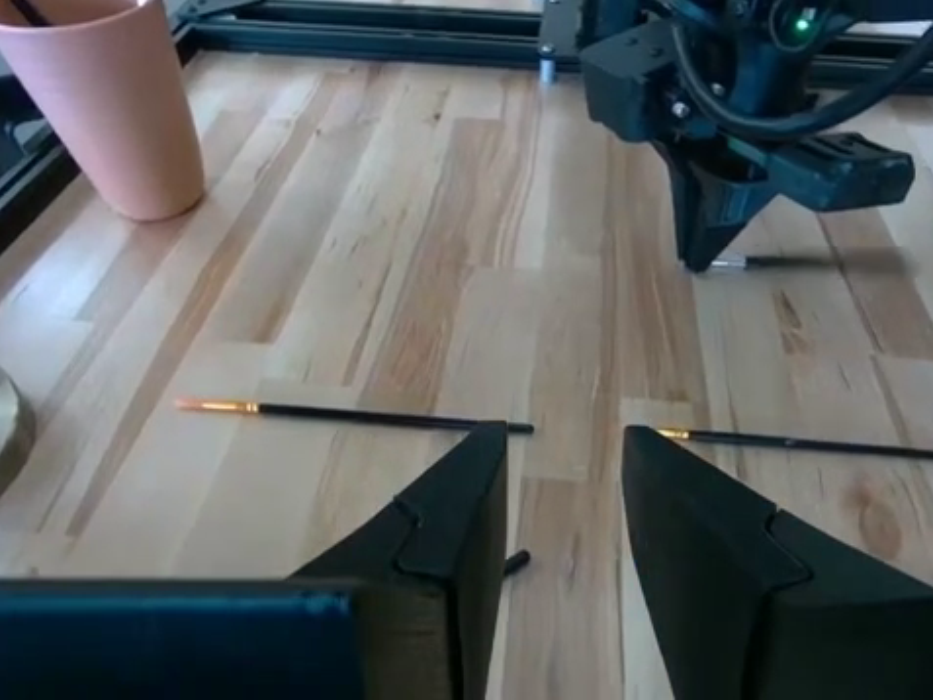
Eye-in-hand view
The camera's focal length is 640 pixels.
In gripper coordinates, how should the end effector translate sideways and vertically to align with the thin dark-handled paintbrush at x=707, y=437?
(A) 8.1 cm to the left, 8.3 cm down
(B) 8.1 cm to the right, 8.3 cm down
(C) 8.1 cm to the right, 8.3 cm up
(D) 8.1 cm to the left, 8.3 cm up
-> (B) 8.1 cm to the right, 8.3 cm down
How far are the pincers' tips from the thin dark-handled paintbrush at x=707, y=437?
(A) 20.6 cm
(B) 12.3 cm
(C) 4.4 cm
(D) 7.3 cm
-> (A) 20.6 cm
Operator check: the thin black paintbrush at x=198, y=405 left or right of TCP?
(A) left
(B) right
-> (A) left
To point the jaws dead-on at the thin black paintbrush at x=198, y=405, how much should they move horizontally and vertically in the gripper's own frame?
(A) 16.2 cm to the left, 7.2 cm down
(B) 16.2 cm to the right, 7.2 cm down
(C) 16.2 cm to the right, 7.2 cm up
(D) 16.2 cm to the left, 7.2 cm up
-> (A) 16.2 cm to the left, 7.2 cm down
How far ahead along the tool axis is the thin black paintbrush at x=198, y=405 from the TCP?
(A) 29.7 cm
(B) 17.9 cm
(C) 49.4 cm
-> (B) 17.9 cm
